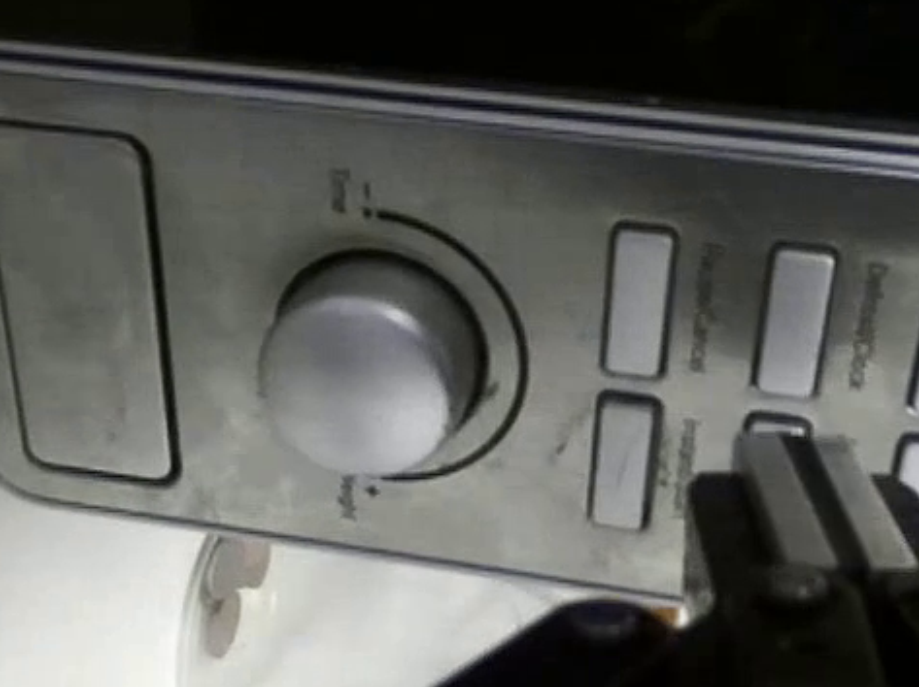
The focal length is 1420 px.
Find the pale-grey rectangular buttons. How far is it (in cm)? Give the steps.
Location: (793, 323)
Edges: (784, 397), (805, 247)
Size in pixels = sqrt((805 - 784)^2 + (397 - 247)^2) = 151 px
Real size: about 2.2 cm
Distance from the camera = focal length * real size / size in pixels = 1420 * 2.2 / 151 = 20.7 cm
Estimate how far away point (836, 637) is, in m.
0.12
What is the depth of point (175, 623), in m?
0.39
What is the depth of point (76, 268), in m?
0.23
